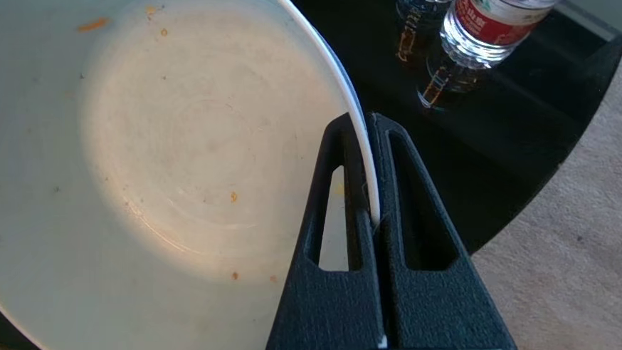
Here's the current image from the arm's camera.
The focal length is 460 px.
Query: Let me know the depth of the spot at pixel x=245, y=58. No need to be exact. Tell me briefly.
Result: Maybe 13 centimeters.
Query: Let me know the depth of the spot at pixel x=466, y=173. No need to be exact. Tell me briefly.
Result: Maybe 38 centimeters.
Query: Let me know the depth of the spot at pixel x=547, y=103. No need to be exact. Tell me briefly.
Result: Maybe 39 centimeters.
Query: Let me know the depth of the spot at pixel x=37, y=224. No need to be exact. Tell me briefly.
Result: Maybe 14 centimeters.
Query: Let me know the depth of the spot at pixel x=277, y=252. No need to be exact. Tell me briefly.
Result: Maybe 15 centimeters.
